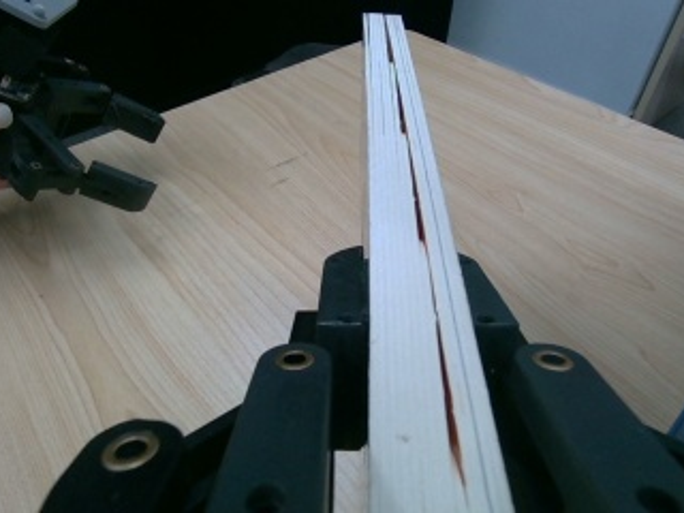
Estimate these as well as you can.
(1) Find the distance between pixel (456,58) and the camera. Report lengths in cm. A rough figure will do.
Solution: About 52cm.
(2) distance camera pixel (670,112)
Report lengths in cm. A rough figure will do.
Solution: About 153cm.
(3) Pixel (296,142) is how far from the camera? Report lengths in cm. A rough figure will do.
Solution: About 41cm.
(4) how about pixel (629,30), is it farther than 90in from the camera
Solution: No.
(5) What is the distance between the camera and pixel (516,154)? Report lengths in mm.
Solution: About 387mm.
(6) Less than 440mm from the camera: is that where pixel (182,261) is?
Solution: Yes.
